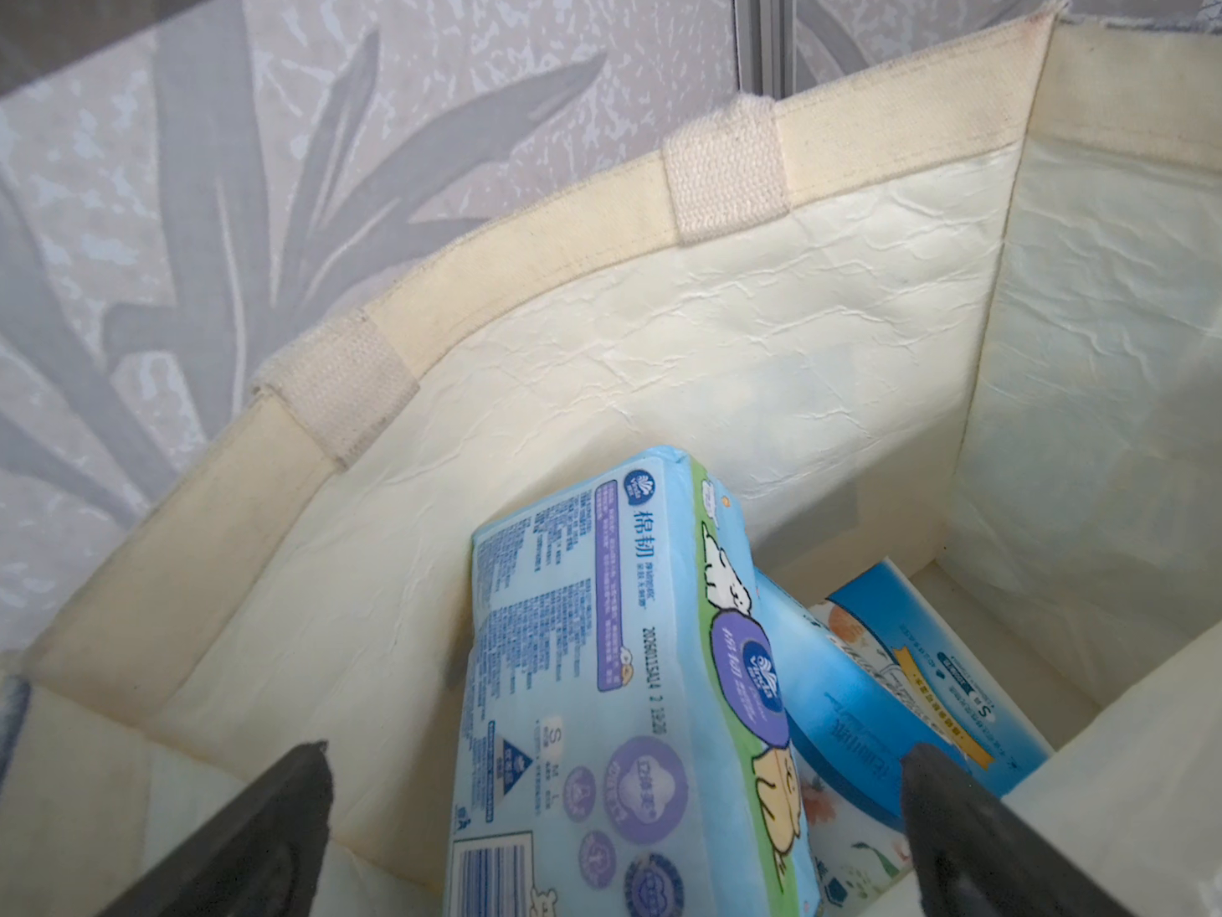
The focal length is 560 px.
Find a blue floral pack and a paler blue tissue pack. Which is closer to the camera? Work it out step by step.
Blue floral pack: pixel (917, 678), depth ≈ 26.2 cm
Paler blue tissue pack: pixel (603, 678), depth ≈ 16.2 cm
Comparison: 16.2 < 26.2
Answer: paler blue tissue pack
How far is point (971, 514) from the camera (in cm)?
30.3
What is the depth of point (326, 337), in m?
0.162
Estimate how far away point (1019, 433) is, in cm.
24.8
